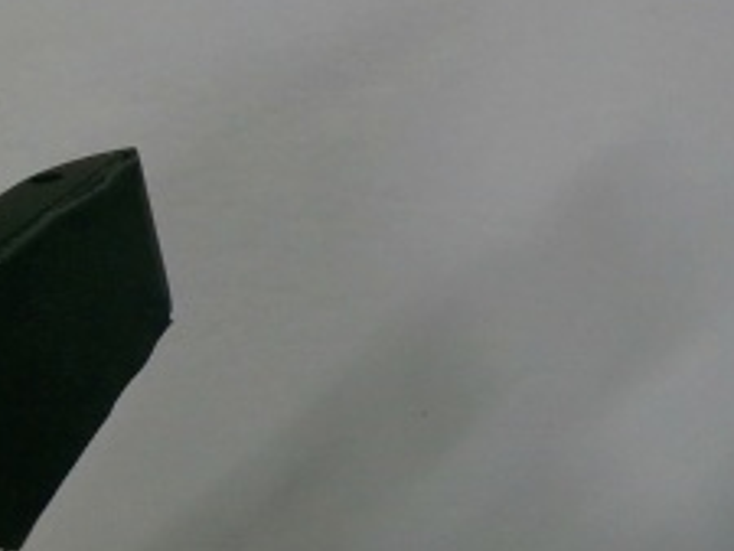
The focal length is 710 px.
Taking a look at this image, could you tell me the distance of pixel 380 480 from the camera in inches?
5.75

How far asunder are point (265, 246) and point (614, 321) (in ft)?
0.264

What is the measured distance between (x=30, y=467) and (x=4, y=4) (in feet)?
0.537

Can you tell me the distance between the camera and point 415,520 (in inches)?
5.62

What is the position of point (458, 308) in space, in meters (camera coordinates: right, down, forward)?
(0.021, 0.007, 0.157)

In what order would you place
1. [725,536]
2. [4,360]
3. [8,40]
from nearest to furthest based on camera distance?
[4,360] → [725,536] → [8,40]

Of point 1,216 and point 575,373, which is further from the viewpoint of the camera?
point 575,373

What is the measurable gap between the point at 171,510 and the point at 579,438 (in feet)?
0.272

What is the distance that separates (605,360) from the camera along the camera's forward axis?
0.150 meters

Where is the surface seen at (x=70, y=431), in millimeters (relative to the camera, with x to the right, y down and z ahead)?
(-30, 16, 78)

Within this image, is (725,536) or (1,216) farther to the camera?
(725,536)

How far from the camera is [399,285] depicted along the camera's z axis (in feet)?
0.523

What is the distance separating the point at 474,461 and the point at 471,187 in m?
0.063

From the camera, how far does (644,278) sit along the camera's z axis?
15.5cm

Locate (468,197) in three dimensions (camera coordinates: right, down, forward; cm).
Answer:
(2.4, -1.9, 16.5)

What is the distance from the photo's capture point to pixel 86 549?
14.7 cm

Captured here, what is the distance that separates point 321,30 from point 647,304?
10.7cm

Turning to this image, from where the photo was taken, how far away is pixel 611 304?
0.503 ft

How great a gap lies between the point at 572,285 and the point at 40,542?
4.69 inches

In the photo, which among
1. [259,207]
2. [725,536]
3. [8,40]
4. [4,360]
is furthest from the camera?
[8,40]

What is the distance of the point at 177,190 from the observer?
0.566 feet

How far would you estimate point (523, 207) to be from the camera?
6.43 inches

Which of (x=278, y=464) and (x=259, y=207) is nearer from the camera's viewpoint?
(x=278, y=464)
